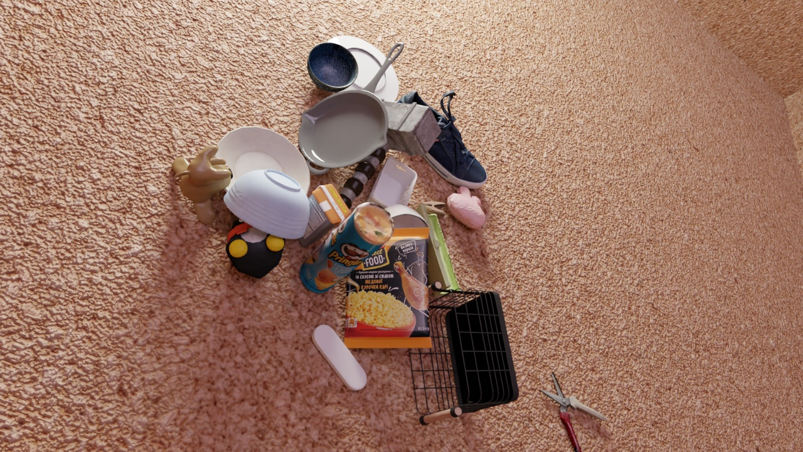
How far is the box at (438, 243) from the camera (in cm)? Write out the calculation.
Opposite edges: (420, 204), (445, 289)
Actual span ≈ 18.9 cm
Span in the image = √((445 − 420)² + (289 − 204)²) = 89 px
Focal length ≈ 580 px
Depth = focal length × actual span / span in the image = 580 × 18.9 / 89 = 123.2 cm
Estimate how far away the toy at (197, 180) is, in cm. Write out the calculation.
Opposite edges: (175, 158), (212, 223)
Actual span ≈ 12.6 cm
Span in the image = √((212 − 175)² + (223 − 158)²) = 75 px
Depth = focal length × actual span / span in the image = 580 × 12.6 / 75 = 97.4 cm
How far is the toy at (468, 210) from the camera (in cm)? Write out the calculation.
Opposite edges: (452, 193), (483, 225)
Actual span ≈ 10.5 cm
Span in the image = √((483 − 452)² + (225 − 193)²) = 45 px
Depth = focal length × actual span / span in the image = 580 × 10.5 / 45 = 135.3 cm
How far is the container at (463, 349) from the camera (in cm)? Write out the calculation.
Opposite edges: (458, 290), (458, 416)
Actual span ≈ 23.7 cm
Span in the image = 416 − 290 = 126 px
Depth = focal length × actual span / span in the image = 580 × 23.7 / 126 = 109.1 cm
